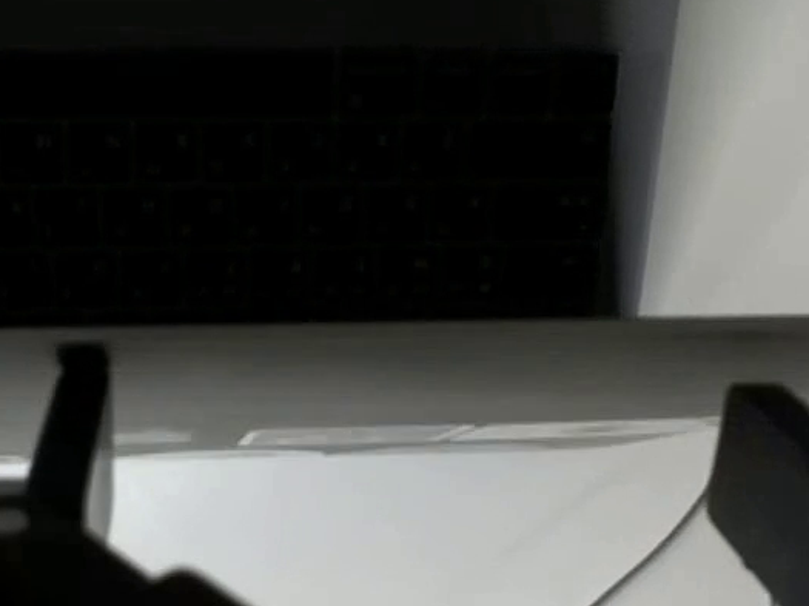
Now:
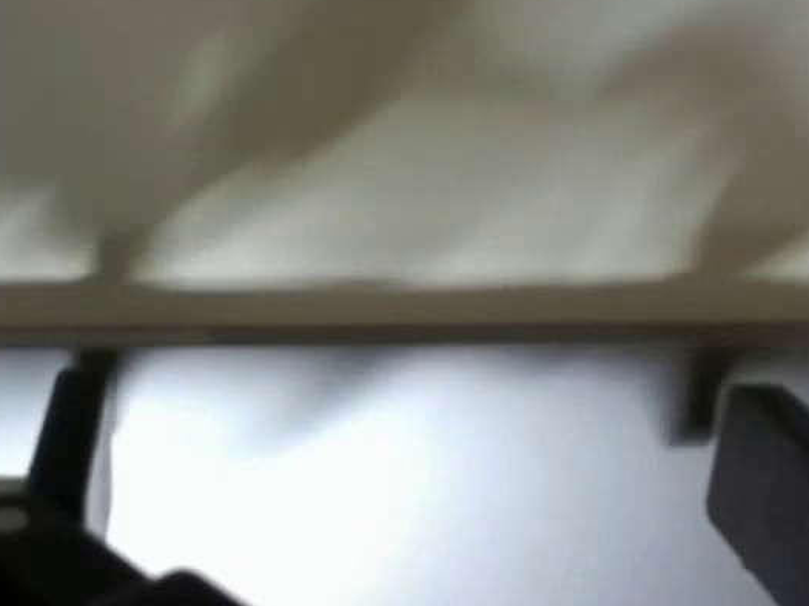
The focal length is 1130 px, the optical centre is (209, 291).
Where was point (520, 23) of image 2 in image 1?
out of view
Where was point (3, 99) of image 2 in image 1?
out of view
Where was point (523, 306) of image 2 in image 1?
out of view
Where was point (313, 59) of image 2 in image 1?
out of view
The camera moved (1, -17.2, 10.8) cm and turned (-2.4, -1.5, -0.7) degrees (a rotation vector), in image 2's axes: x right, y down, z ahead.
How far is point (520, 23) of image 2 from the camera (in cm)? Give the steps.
Match in image 1: out of view, so can't triangulate
Depth: about 15.9 cm
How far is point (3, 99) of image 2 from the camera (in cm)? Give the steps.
Match in image 1: out of view, so can't triangulate
Depth: about 16.1 cm
